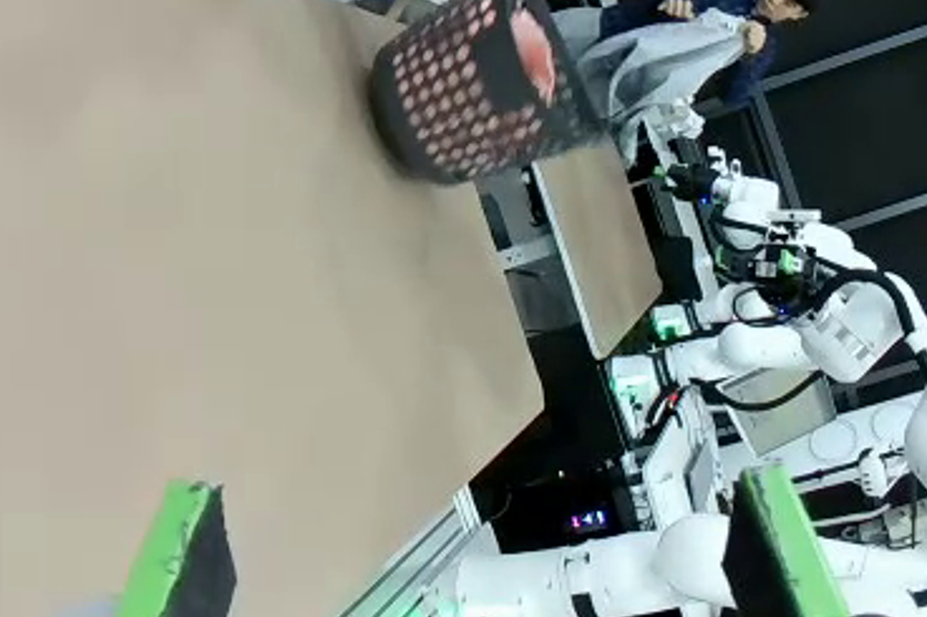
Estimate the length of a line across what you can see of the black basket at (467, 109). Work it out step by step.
True span ≈ 19.7 cm
Edges: (435, 11), (510, 167)
Span in pixels = √((510 - 435)² + (167 - 11)²) = 173 px
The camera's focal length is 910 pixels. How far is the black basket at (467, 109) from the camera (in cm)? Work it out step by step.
Distance from the camera = focal length × true span / span in pixels = 910 × 19.7 / 173 = 103.6 cm
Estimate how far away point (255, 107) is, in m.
0.829
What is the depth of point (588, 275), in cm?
222.9
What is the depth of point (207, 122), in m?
0.749
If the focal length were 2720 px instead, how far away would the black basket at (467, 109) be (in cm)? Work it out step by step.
Distance from the camera = focal length × true span / span in pixels = 2720 × 19.7 / 173 = 309.7 cm
